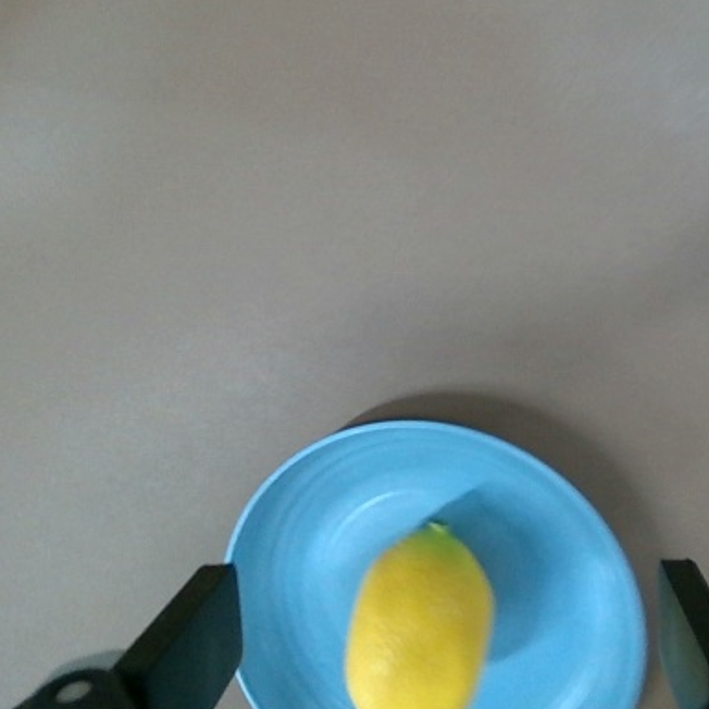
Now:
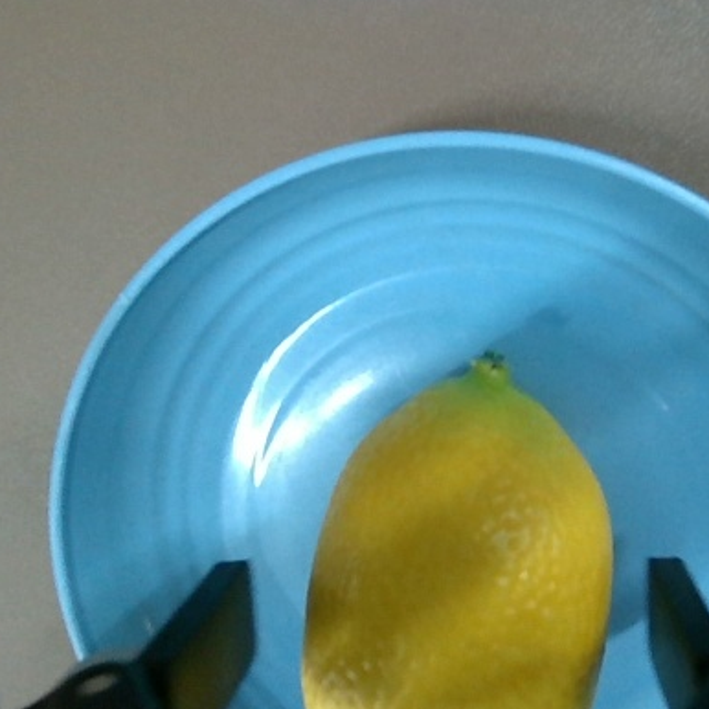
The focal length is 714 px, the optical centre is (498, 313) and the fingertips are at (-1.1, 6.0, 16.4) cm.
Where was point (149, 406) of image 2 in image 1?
[268, 532]
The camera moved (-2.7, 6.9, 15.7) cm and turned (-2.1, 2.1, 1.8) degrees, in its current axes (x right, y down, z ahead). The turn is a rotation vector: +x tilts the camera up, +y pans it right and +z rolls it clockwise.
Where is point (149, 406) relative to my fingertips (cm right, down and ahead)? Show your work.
In image 1: (268, 532)
Lens distortion: small
With the camera's turn undone = (268, 532) rotated by (2.1, -2.1, -1.8) degrees = (248, 514)
Shift in y = 514 − 406 = 108 px
Pixels from centre = 514 − 313 = 201 px
Depth = (focal length × move down − pixels from centre × move ahead) ÷ shift = (714 × 6.9 − 201 × 15.7) ÷ 108 = (4926.6 − 3155.7) ÷ 108 = 1770.9 ÷ 108 = 16.4 cm
Right of the camera = (x − centre x) × depth ÷ focal length = (149 − 498) × 16.4 ÷ 714 = -8.0 cm
Down from the camera = (y − centre y) × depth ÷ focal length = (406 − 313) × 16.4 ÷ 714 = 2.1 cm
From the fingertips = (right, down, depth) − fingertips = (-8.0, 2.1, 16.4) − (-1.1, 6.0, 16.4) = (-6.9, -3.9, 0.0) cm
Would the fingertips close on that exact spot? no
